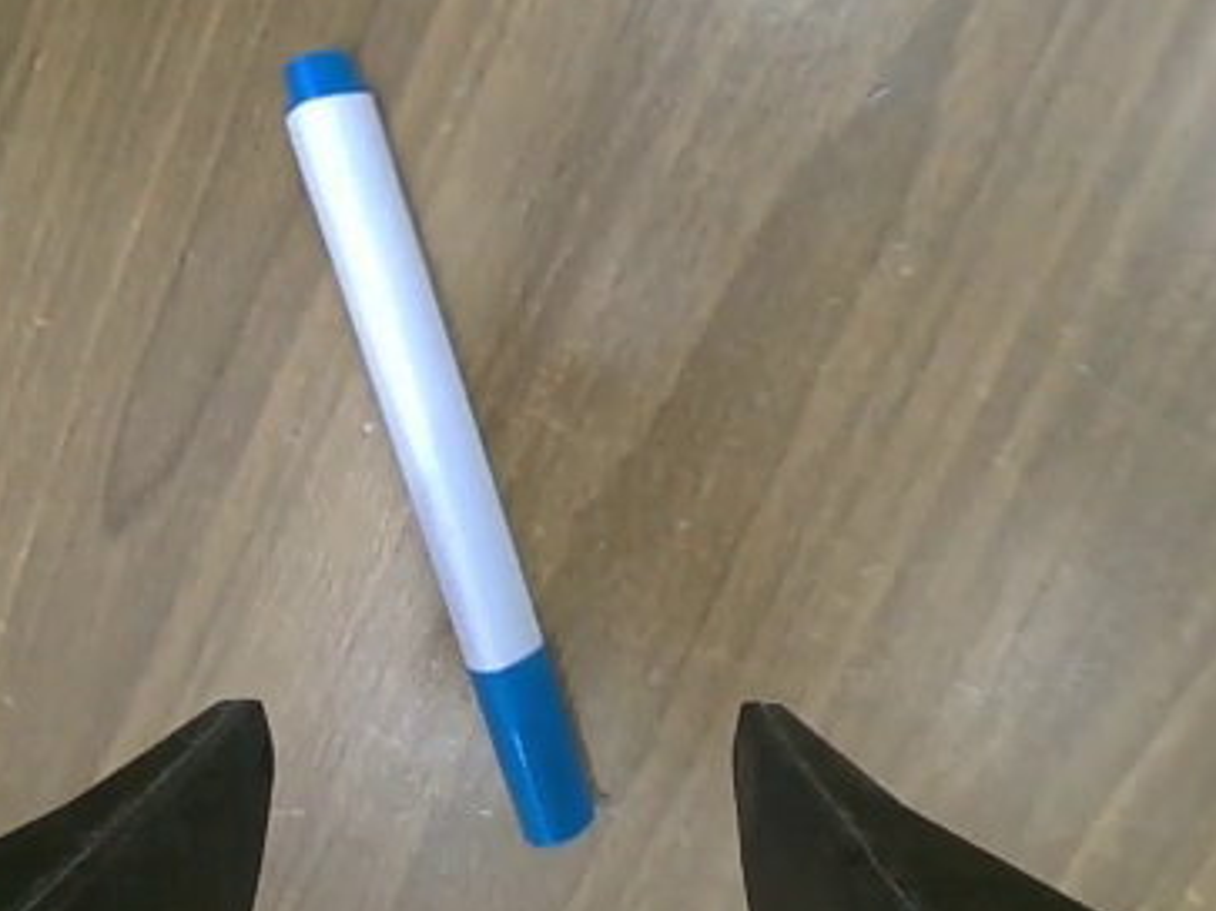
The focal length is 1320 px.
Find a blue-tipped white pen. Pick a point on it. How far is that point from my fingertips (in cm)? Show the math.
Where the fingertips would meet: at (498, 734), depth: about 14.9 cm
Blue-tipped white pen: at (333, 118), depth: about 18.5 cm
Forward = object depth - fingertip depth = 18.5 - 14.9 = 3.6 cm
Right of the fingertips: about -2.5 cm
Down from the fingertips: about -8.2 cm
Distance = sqrt(forward^2 + right^2 + down^2) = sqrt(3.6^2 + (-2.5)^2 + (-8.2)^2) = 9.3 cm
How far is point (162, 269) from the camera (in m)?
0.20
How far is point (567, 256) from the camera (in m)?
0.20
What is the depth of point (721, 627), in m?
0.20
